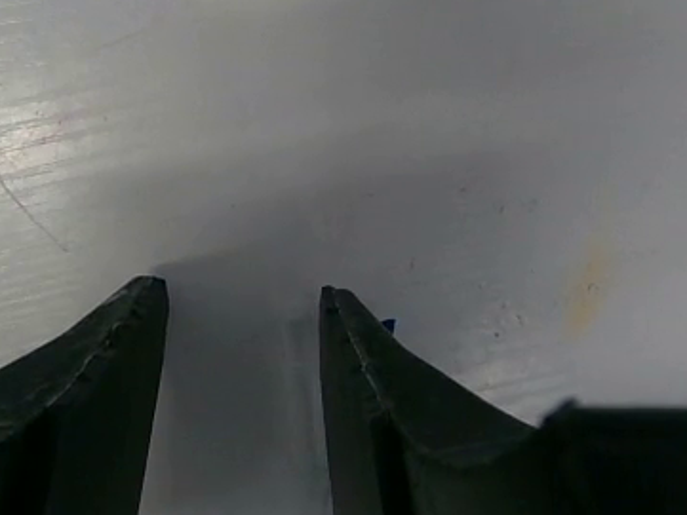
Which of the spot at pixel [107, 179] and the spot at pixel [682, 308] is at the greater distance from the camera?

spot at pixel [682, 308]

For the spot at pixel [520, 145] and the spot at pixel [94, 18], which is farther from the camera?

spot at pixel [520, 145]

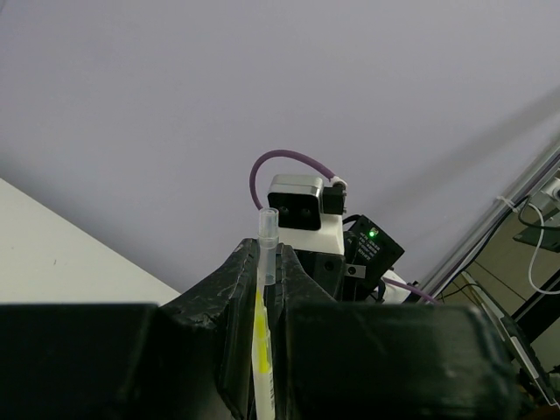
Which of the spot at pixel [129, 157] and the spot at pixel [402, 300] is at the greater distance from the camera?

spot at pixel [129, 157]

